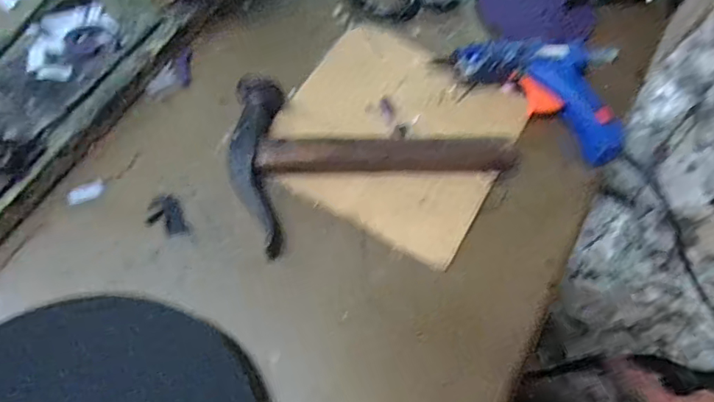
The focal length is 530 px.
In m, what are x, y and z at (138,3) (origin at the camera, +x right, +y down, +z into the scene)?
(-0.163, -0.147, 0.395)

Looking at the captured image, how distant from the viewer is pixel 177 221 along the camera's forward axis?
13.02 inches

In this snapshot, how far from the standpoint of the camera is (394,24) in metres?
0.436

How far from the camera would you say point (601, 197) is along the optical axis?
467 mm

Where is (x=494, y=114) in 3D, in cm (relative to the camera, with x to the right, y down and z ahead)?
(9.9, -6.2, 38.3)

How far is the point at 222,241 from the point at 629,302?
373mm

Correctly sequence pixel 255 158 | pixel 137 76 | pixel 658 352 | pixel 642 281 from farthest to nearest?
pixel 658 352 → pixel 642 281 → pixel 137 76 → pixel 255 158

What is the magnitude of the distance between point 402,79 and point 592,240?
231 millimetres

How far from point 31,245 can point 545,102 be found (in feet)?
1.145

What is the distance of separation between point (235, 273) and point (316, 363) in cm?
7.1

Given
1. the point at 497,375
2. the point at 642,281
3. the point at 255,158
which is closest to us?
the point at 497,375

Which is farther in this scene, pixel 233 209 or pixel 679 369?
pixel 679 369

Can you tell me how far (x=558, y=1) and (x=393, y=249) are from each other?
0.270m

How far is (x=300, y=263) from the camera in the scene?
12.59 inches

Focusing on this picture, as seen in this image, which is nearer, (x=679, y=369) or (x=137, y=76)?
(x=137, y=76)

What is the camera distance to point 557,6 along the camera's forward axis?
44.4 centimetres

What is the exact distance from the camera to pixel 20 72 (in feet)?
1.178

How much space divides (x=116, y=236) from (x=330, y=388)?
157 millimetres

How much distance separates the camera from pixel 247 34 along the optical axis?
0.408 m

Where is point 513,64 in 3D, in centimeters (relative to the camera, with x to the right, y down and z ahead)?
(11.4, -10.0, 38.9)

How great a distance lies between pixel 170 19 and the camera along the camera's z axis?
0.394 meters

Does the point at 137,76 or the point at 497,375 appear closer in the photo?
the point at 497,375

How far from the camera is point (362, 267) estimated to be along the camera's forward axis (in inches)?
12.62
